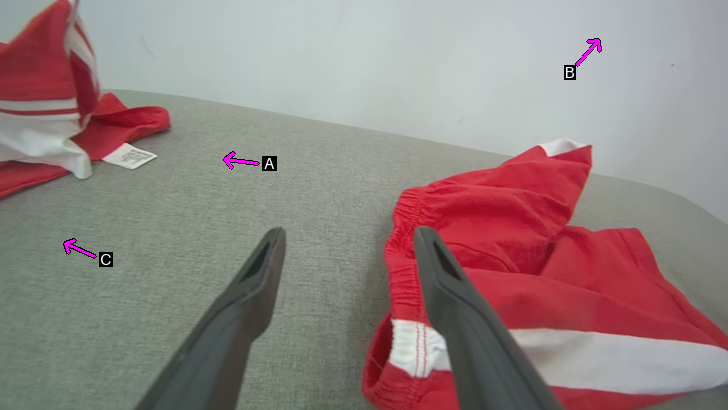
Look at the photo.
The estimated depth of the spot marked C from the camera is 0.173 m.
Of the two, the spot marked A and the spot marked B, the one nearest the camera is the spot marked A.
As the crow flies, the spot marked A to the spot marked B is 0.661 m.
